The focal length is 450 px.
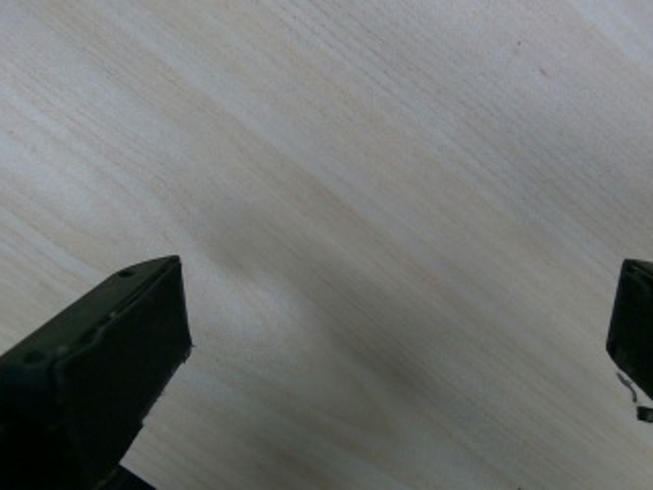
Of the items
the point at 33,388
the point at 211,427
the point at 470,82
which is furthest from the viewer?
the point at 211,427

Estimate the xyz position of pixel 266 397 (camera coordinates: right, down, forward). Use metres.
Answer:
(-0.019, 0.048, 0.143)

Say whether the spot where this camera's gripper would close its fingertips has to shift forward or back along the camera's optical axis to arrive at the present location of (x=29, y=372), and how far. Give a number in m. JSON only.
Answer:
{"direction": "back", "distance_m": 0.053}

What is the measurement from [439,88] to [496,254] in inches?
2.01

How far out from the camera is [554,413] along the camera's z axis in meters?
0.138

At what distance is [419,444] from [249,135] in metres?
0.110

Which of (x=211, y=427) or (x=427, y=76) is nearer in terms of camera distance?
(x=427, y=76)

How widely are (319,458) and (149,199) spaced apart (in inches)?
3.84

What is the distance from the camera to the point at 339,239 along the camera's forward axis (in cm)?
13.2

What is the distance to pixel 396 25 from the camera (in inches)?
4.73

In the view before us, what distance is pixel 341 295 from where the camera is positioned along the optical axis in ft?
0.443

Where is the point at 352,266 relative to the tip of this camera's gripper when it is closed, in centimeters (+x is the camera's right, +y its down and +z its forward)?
(-0.9, 0.0, 2.2)

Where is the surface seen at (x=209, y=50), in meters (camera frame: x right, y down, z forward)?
(-0.032, -0.054, 0.125)

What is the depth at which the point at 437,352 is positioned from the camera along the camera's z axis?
13.6 centimetres

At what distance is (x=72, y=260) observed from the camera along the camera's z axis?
0.138 meters

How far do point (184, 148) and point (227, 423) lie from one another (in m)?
0.087

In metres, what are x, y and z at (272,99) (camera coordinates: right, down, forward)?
(-0.015, -0.041, 0.126)

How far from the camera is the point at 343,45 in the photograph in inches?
4.81

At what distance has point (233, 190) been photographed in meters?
0.131

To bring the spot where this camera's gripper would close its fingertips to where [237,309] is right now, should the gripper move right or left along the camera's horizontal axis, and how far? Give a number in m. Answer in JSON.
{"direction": "left", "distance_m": 0.044}

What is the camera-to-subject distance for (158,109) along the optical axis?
12.8cm

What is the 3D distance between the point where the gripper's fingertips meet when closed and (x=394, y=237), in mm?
21

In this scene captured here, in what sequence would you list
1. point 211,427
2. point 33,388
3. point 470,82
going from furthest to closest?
point 211,427, point 470,82, point 33,388

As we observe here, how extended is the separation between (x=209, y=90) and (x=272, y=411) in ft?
0.325

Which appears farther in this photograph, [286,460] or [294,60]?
[286,460]

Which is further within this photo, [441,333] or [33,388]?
[441,333]
